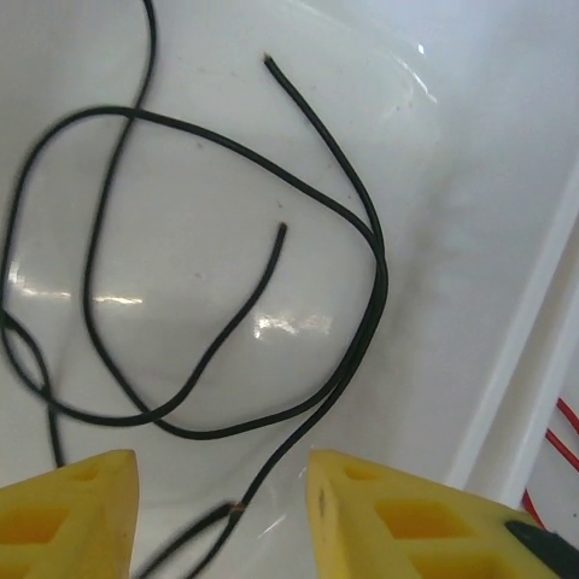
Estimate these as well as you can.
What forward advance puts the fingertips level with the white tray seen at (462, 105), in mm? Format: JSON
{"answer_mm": 110}
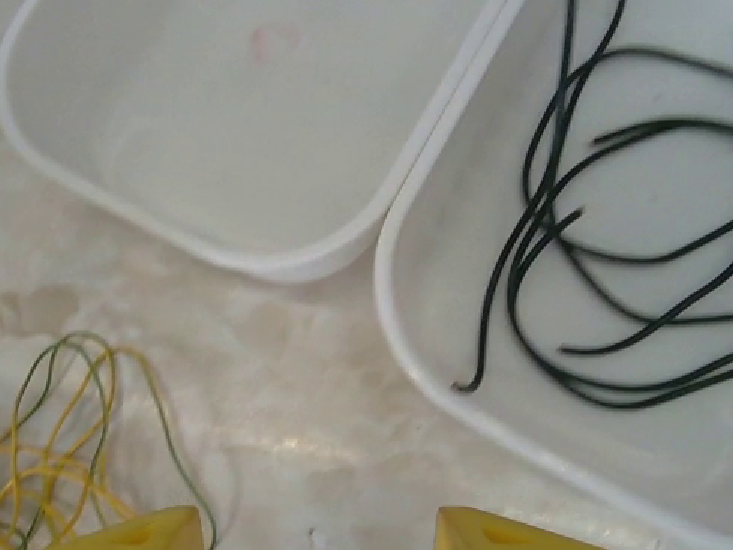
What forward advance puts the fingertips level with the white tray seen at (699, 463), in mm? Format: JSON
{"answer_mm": 102}
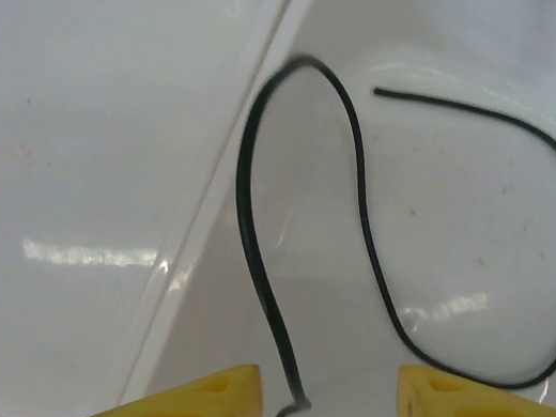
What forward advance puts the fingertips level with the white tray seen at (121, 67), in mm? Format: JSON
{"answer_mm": 119}
